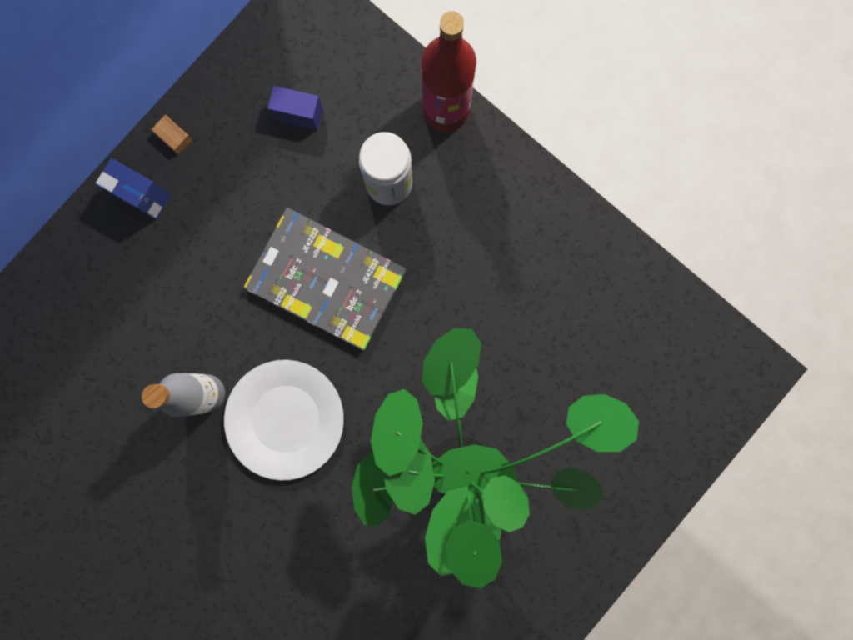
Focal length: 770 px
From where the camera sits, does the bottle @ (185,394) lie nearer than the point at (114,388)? yes
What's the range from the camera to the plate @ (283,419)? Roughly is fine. 120cm
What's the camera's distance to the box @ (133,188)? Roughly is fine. 115cm
